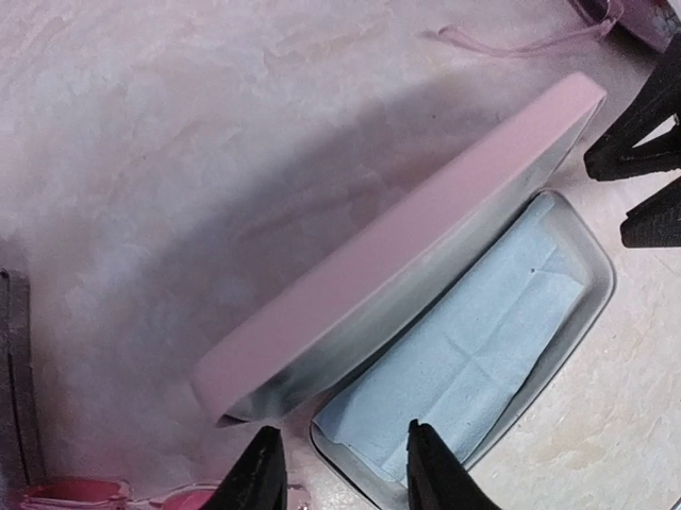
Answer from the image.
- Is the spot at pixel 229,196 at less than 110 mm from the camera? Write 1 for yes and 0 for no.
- 0
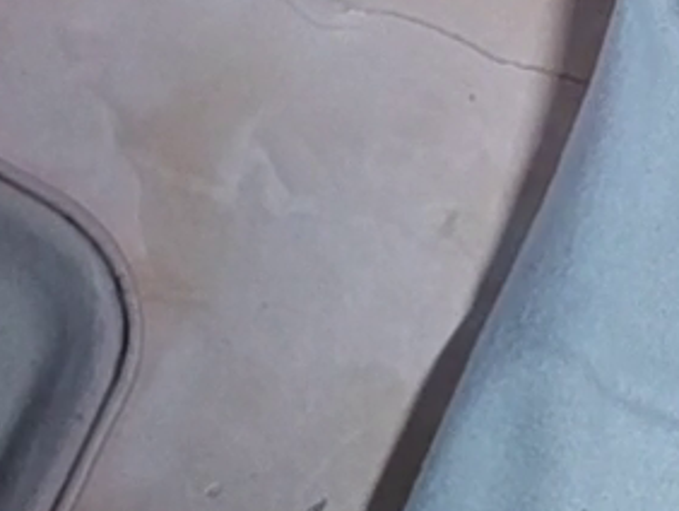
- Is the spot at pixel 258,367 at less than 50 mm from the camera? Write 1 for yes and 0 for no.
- 0
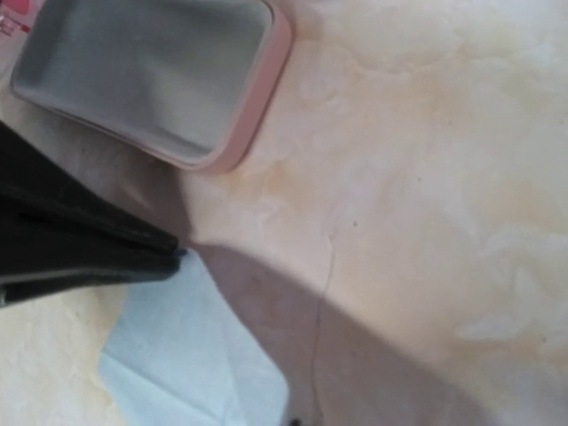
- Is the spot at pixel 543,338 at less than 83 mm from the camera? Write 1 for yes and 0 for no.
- 0
